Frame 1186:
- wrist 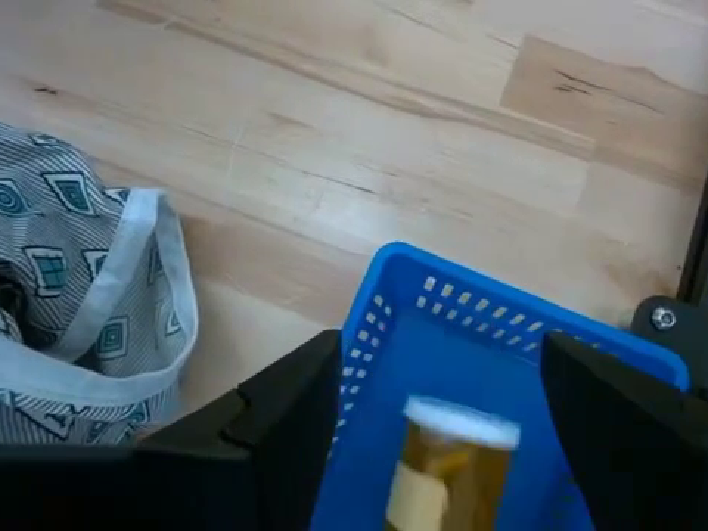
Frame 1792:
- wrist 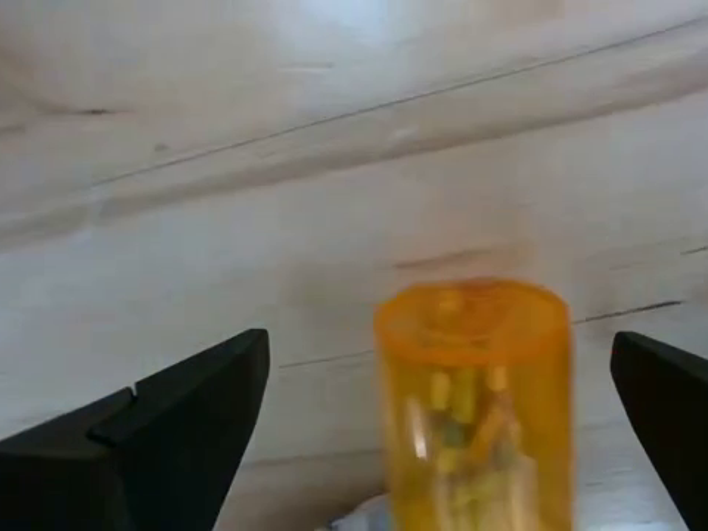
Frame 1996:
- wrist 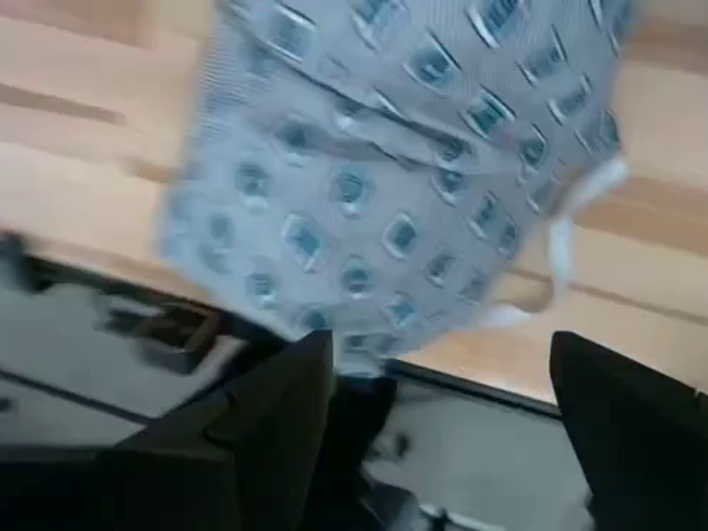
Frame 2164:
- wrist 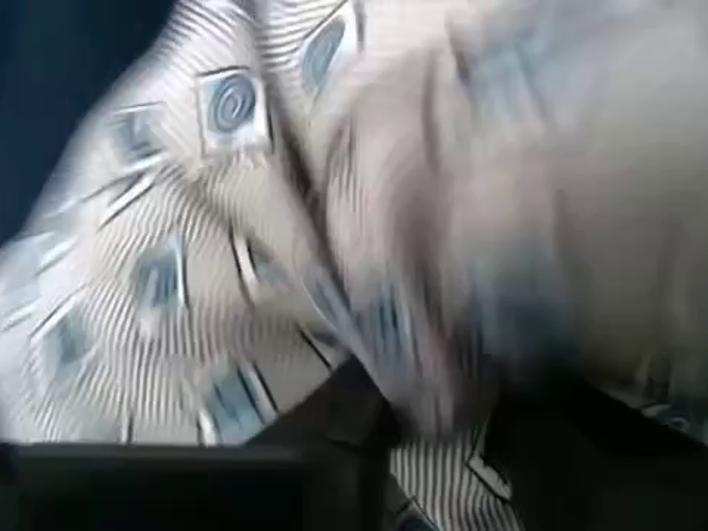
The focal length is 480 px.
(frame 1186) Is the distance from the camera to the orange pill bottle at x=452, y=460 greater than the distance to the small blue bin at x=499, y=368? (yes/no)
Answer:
No
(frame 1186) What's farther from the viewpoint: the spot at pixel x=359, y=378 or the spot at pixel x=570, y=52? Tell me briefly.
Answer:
The more distant is the spot at pixel x=570, y=52.
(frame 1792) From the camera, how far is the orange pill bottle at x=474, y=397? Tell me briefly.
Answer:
It's 107 millimeters away.
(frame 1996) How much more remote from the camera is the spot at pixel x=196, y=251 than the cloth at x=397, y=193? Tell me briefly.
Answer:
It's 52 millimeters farther away.
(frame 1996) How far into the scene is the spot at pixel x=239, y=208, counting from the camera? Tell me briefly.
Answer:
Roughly 197 millimeters.
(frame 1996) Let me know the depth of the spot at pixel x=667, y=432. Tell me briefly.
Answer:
I'd estimate 63 millimeters.
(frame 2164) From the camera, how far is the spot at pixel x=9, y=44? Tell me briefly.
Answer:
It's 210 millimeters away.
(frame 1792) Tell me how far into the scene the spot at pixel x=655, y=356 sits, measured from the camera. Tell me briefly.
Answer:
I'd estimate 86 millimeters.
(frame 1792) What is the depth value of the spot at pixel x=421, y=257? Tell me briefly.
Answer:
117 millimeters.
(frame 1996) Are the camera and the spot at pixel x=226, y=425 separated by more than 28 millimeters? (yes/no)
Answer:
Yes
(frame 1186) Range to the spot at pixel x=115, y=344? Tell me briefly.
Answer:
Roughly 201 millimeters.
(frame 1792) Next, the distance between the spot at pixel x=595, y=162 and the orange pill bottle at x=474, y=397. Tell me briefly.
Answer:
Estimated: 59 millimeters.
